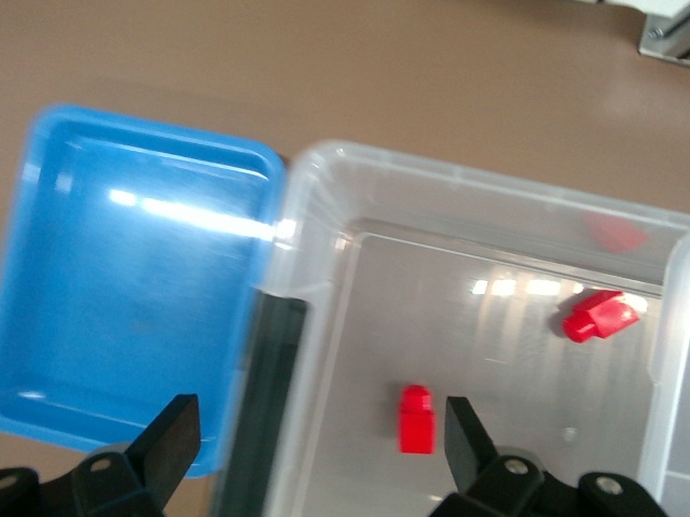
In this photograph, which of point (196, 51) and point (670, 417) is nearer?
point (670, 417)

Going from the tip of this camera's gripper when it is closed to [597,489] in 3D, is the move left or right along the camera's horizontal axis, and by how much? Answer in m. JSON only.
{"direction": "right", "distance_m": 0.068}

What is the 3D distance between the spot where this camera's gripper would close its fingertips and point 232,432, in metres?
0.12

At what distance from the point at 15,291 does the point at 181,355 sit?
18.0cm

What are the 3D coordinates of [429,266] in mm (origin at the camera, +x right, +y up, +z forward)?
(81, -3, 418)

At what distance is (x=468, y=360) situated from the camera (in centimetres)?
41.6

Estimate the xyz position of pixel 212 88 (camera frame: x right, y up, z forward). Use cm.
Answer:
(-14.2, 18.3, 43.5)

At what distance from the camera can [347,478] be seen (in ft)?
1.38

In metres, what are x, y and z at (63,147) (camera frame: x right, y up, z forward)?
(-0.299, 0.122, 0.434)

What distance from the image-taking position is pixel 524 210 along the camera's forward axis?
278 mm

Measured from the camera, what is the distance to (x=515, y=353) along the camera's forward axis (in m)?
0.41

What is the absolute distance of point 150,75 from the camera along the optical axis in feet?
1.44

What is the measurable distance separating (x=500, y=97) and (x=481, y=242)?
0.494 feet

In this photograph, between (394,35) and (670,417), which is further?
(394,35)

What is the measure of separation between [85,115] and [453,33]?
1.250 ft

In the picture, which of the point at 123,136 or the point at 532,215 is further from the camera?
the point at 123,136

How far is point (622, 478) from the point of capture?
97 mm

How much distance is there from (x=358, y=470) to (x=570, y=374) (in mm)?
232

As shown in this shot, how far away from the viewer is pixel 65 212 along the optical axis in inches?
17.34

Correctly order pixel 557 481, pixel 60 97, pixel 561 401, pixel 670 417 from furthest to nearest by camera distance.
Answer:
pixel 60 97 > pixel 561 401 > pixel 670 417 > pixel 557 481

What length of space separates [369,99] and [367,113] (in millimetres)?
15

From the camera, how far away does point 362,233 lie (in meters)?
0.42

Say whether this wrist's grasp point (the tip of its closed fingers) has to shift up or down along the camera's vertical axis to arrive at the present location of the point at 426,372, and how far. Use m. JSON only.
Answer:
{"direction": "down", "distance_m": 0.047}

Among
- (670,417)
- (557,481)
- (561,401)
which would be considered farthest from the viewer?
(561,401)

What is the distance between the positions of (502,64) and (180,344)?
1.440ft

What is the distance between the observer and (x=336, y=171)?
0.27m

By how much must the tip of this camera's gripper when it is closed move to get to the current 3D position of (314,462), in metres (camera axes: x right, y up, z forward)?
(-0.024, -0.141, 0.258)
